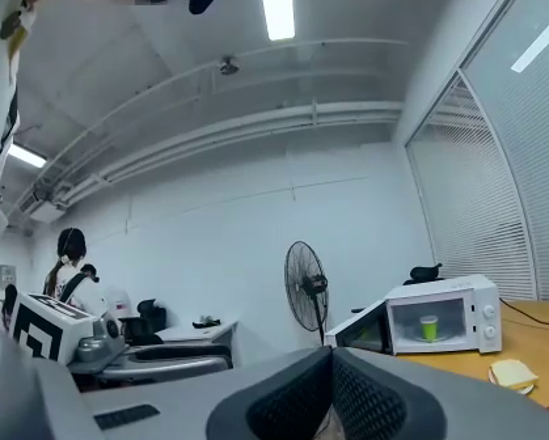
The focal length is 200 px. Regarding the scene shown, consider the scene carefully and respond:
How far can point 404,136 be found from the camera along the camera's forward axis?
2029 mm

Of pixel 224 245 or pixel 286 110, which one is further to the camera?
pixel 224 245

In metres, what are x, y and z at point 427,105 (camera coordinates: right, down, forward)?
(1.388, -1.192, 1.435)

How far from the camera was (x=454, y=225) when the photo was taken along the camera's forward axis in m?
1.320

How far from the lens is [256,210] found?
2577 millimetres

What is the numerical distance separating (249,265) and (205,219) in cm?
88.8

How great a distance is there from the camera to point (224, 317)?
2340 mm

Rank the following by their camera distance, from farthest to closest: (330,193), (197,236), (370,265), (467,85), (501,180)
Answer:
(197,236), (330,193), (370,265), (467,85), (501,180)

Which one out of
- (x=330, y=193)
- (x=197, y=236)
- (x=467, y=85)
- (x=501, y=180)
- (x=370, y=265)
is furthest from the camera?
(x=197, y=236)

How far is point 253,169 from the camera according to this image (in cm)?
274.1

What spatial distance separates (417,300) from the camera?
1.946 feet

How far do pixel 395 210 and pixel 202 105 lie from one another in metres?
3.024

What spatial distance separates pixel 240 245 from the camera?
2.511 m

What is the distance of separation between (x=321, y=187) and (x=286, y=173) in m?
0.507

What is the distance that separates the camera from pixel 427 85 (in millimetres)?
1376

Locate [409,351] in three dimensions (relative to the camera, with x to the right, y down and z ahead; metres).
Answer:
(0.535, 0.552, 0.582)

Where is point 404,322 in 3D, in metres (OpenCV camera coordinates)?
(0.532, 0.437, 0.644)

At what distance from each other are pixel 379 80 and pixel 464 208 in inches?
92.97

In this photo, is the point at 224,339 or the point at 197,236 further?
the point at 197,236

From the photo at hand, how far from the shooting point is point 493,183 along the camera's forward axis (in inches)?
32.53

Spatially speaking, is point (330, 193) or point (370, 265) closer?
point (370, 265)

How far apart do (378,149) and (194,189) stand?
2.604 meters

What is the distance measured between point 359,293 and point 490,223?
1529 mm
